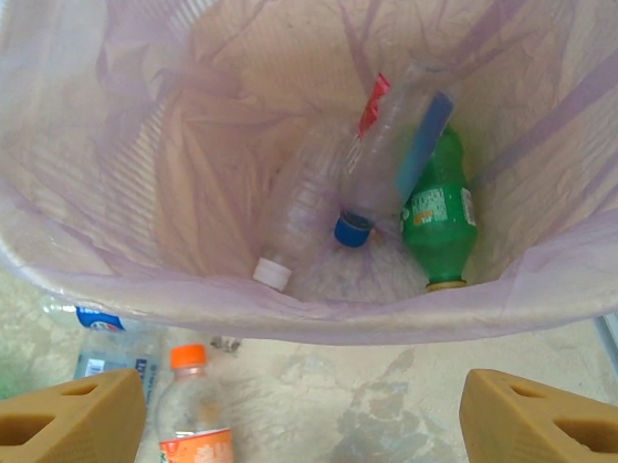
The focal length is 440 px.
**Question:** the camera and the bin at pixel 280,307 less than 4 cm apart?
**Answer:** No

